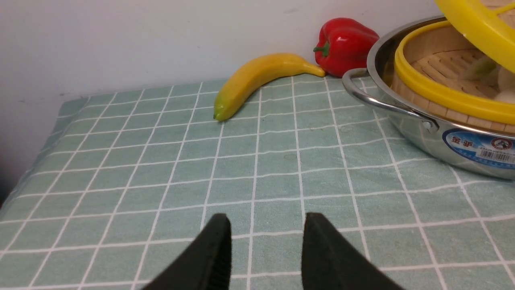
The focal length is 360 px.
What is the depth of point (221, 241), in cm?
9.4
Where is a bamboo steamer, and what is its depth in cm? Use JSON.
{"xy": [435, 53], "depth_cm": 44.6}
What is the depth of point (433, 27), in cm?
43.1
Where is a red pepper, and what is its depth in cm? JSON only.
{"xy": [347, 38], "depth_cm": 47.1}
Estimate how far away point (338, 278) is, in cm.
7.9
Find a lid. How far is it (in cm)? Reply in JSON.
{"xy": [485, 28], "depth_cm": 25.8}
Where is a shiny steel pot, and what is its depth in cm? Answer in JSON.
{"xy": [474, 149], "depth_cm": 29.4}
